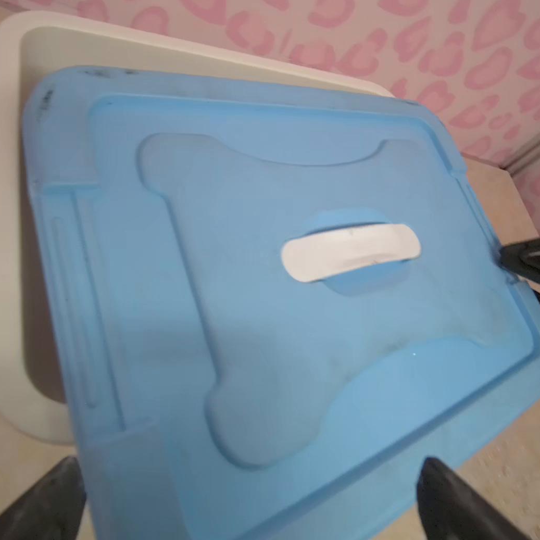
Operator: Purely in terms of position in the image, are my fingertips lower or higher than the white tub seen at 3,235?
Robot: The fingertips are lower in the image.
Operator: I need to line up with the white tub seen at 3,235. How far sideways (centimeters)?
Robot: Around 10.5 centimeters to the left.
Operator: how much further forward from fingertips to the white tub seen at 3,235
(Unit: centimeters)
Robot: It's 8.5 centimeters.
